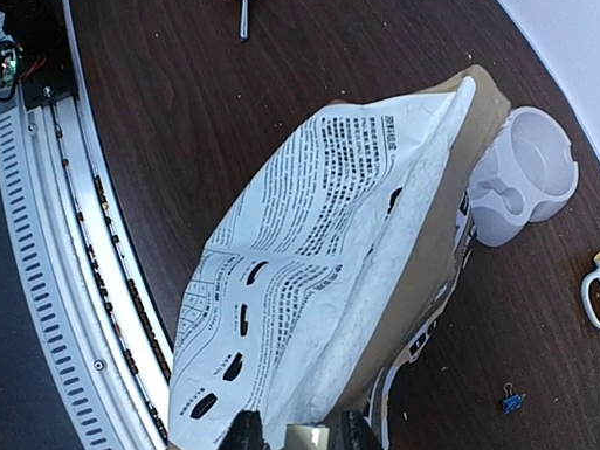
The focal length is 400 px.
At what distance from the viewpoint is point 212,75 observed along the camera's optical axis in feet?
1.435

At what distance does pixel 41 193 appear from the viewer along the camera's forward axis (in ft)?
1.187

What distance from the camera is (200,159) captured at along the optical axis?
409 millimetres

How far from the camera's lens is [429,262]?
144mm

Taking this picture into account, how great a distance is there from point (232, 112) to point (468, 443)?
468 mm

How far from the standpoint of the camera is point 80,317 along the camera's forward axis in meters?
0.341

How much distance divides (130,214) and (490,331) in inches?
16.68

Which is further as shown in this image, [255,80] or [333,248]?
[255,80]

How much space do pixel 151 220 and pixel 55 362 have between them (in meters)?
0.178

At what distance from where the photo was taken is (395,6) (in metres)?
0.528

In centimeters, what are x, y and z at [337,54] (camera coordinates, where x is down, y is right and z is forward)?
(-22.0, 4.9, 47.9)

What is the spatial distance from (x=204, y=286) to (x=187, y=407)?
3.42 inches

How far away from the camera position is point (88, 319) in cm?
34.3

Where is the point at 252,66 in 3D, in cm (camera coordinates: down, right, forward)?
(-19.2, -5.8, 45.0)

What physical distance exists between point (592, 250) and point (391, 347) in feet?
1.782

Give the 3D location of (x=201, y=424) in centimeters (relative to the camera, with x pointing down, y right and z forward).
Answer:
(9.9, -4.8, 17.5)

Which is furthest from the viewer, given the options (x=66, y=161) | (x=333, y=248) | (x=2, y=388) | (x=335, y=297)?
(x=66, y=161)

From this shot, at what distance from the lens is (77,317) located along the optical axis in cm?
34.1

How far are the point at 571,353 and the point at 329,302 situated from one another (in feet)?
1.576

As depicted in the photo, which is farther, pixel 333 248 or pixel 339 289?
pixel 333 248

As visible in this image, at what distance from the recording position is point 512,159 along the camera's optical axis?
0.430 m

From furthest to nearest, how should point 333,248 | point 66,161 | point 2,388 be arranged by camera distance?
point 66,161, point 2,388, point 333,248

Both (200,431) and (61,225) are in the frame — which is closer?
(200,431)
